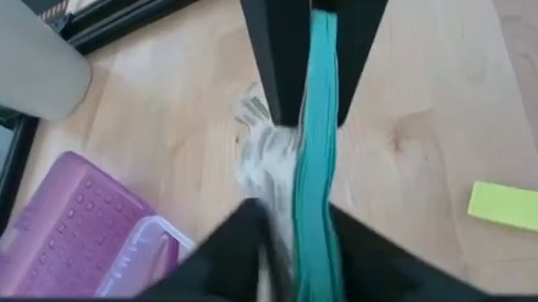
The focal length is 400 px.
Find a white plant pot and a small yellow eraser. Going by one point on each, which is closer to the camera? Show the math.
White plant pot: pixel (12, 65), depth ≈ 42.7 cm
Small yellow eraser: pixel (515, 207), depth ≈ 20.7 cm
Comparison: 20.7 < 42.7
Closer to the camera: small yellow eraser
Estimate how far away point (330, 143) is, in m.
0.082
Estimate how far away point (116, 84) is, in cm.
47.4
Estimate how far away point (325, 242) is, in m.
0.079
